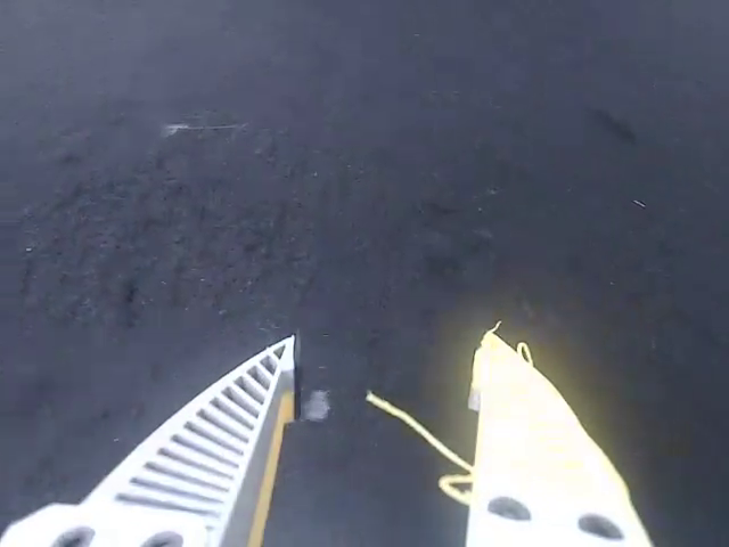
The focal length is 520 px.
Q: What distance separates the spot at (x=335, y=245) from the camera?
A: The distance from the camera to the spot at (x=335, y=245) is 236 millimeters.
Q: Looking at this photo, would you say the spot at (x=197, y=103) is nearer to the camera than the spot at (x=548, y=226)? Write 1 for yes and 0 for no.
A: 0
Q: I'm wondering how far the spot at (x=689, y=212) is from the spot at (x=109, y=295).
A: In the real scene, the spot at (x=109, y=295) and the spot at (x=689, y=212) are separated by 266 millimeters, point to point.
